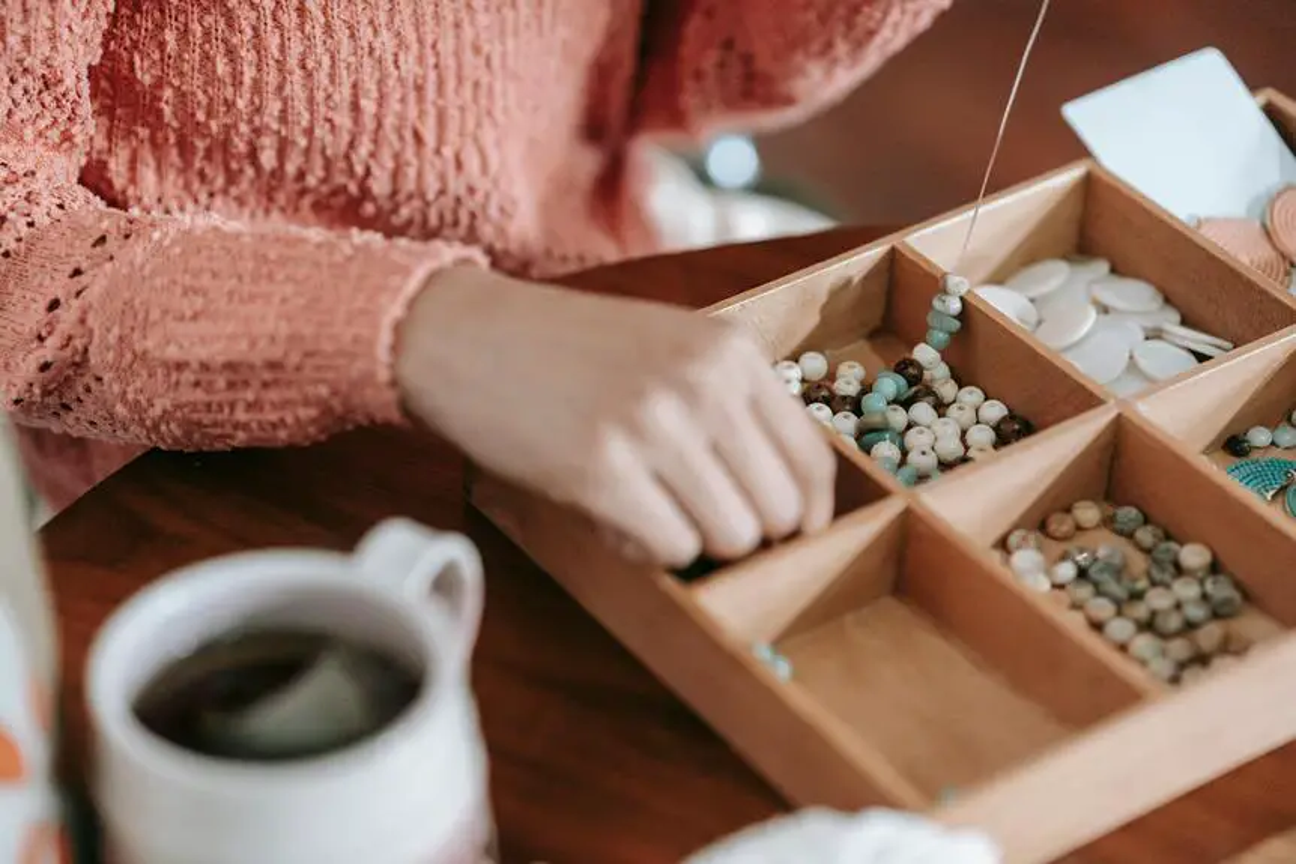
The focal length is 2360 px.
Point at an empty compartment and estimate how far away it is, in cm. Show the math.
Pixel: (919, 651)
Edge pixels: (702, 583), (1099, 718)
Size in pixels = sqrt((1099 - 702)^2 + (718 - 583)^2) = 419 px
Physical size: about 10.1 cm
Depth = focal length * physical size / size in pixels = 2360 * 10.1 / 419 = 56.9 cm
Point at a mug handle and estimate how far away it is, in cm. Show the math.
Pixel: (427, 573)
Edge pixels: (372, 528), (480, 616)
Size in pixels = sqrt((480 - 372)^2 + (616 - 528)^2) = 139 px
Physical size: about 2.8 cm
Depth = focal length * physical size / size in pixels = 2360 * 2.8 / 139 = 47.5 cm
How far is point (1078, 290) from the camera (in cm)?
71.1
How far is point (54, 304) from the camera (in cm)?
59.5
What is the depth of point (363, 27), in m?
0.674
